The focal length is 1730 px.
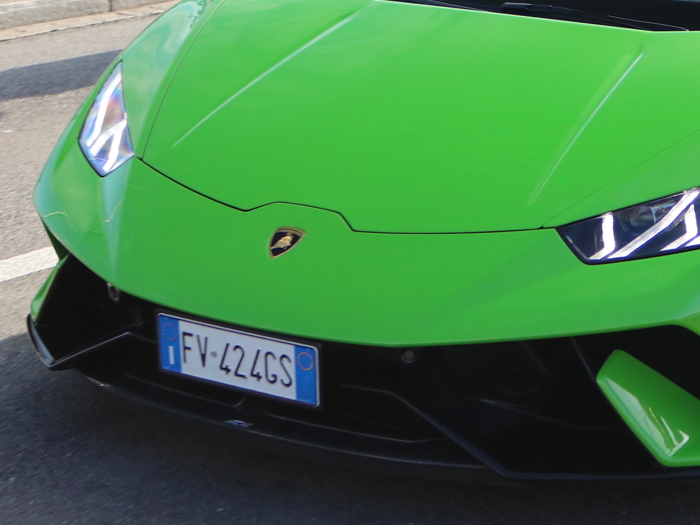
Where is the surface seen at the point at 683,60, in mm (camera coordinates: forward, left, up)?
(3548, -691, 418)

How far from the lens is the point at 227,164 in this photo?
354 cm

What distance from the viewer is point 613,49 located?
363 centimetres

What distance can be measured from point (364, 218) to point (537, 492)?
0.70 m

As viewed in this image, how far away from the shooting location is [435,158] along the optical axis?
3.40m

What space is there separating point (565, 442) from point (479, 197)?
0.48m

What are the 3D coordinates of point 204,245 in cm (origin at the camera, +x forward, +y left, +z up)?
(338, 28, 3)

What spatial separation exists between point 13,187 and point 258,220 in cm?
264

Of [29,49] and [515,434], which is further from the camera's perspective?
[29,49]

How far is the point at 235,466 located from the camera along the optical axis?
3682 mm

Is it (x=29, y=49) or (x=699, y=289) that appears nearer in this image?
(x=699, y=289)

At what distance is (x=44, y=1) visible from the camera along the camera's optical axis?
28.5 ft

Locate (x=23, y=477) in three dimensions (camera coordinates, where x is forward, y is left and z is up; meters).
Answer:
(3.67, 0.66, -0.43)

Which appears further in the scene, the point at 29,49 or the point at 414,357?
the point at 29,49

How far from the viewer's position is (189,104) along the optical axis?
3770 mm

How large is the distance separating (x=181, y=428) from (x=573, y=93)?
1019 mm

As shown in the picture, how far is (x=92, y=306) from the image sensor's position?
12.0ft

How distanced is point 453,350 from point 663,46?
93 cm

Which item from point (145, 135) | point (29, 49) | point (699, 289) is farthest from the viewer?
point (29, 49)

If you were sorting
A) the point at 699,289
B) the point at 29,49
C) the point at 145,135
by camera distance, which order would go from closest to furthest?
the point at 699,289
the point at 145,135
the point at 29,49

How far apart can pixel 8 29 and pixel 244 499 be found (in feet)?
17.7

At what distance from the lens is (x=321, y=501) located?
3.52 meters

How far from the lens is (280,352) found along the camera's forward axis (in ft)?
10.5
